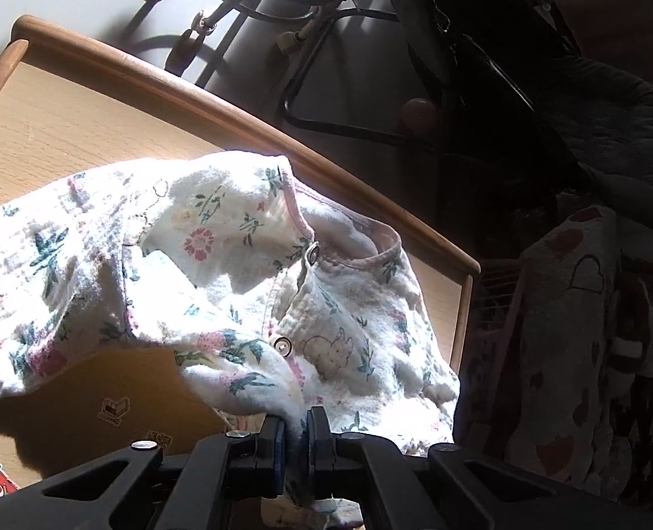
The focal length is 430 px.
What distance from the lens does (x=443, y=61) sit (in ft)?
1.977

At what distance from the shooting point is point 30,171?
0.213 m

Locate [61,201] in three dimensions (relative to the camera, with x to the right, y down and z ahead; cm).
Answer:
(-13.7, -3.7, 19.2)

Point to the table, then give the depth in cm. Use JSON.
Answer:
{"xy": [42, 107], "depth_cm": 22.0}

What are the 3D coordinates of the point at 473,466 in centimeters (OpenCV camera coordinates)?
(3.3, 4.3, 8.3)

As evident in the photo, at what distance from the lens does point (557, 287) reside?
3.429 ft

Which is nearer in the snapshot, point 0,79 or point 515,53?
point 0,79

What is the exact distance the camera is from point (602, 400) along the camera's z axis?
1.039 m

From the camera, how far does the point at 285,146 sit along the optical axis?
1.072 feet

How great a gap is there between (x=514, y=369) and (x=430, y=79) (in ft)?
2.520

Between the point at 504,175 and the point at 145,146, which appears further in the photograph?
the point at 504,175

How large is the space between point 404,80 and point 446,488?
4.488 ft

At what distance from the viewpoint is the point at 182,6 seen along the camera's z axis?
0.811 metres

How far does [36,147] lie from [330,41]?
3.436 ft

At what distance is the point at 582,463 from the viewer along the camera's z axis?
33.84 inches

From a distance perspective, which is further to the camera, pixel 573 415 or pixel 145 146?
pixel 573 415

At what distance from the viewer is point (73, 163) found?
0.232 m

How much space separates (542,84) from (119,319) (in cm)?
113.6
